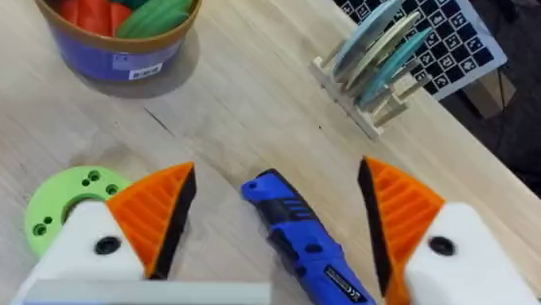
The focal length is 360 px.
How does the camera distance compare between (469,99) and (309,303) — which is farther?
(469,99)

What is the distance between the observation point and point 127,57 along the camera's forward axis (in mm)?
296

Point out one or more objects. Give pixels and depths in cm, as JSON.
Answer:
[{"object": "white label", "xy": [139, 71], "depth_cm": 32.2}]

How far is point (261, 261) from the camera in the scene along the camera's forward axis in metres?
0.36

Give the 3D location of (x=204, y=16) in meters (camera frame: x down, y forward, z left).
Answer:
(-0.165, 0.430, 0.080)

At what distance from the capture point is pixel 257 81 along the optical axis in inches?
16.84

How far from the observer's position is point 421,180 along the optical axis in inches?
18.65

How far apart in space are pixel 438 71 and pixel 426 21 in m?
0.19

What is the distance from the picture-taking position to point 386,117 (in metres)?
0.43

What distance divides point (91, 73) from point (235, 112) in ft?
0.49

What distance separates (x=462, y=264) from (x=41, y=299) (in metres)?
0.13

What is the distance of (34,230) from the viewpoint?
0.28 metres

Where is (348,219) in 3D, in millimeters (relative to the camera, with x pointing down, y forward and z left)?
(78, 413, -90)

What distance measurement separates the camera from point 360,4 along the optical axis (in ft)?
4.62

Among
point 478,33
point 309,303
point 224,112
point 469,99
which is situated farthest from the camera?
point 469,99

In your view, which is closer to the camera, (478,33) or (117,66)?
(117,66)

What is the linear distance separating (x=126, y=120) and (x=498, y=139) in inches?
82.43

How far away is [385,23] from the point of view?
38.8 cm
